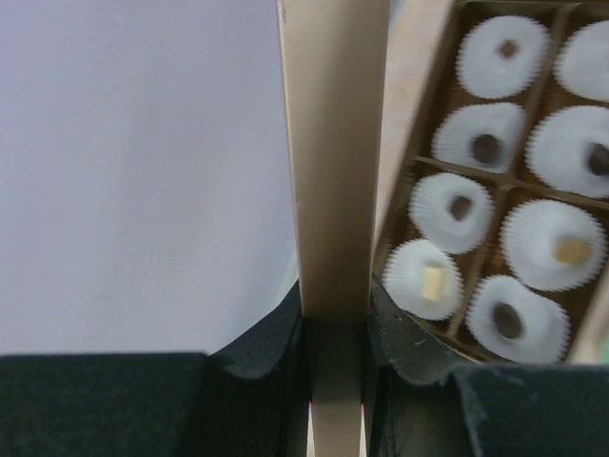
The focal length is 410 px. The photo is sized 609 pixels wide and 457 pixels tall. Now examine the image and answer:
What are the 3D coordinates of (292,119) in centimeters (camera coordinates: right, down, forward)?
(-0.2, -1.9, 7.2)

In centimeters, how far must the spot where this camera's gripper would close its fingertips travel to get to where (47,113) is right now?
28.1

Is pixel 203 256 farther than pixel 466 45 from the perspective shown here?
Yes

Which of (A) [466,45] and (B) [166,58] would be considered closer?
(B) [166,58]

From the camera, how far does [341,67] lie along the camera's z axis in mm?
66

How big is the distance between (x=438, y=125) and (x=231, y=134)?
0.701 ft

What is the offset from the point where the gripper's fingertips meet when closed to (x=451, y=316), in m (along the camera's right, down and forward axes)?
(0.130, 0.066, 0.240)

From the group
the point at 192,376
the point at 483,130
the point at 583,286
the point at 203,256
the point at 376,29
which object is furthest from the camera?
the point at 203,256

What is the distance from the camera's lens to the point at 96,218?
375 mm

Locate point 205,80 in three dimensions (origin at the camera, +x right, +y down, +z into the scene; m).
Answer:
(-0.092, -0.138, 0.392)

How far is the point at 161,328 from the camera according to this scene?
19.06 inches

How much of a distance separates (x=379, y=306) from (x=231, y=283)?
0.444m

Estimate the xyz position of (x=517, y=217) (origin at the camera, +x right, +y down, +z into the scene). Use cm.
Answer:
(19.4, -1.0, 35.8)

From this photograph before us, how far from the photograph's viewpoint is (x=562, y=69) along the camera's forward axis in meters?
0.341

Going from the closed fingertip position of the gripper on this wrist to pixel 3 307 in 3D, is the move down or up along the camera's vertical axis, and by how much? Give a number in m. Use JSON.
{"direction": "down", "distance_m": 0.045}

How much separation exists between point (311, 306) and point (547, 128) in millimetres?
342

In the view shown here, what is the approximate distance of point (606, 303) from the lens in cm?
33.5

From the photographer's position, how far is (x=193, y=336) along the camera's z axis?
528mm

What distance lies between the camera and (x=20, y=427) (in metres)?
0.032

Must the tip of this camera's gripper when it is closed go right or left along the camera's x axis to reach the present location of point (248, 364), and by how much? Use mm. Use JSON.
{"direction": "left", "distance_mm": 22}

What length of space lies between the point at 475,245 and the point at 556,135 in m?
0.120

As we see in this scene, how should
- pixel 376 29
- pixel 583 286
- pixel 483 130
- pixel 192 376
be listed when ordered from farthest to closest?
pixel 483 130
pixel 583 286
pixel 376 29
pixel 192 376

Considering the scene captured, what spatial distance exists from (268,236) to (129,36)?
0.927 feet

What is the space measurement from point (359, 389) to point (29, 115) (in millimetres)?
313

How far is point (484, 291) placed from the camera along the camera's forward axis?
37.6 cm

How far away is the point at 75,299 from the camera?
0.394 meters

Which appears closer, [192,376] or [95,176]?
[192,376]
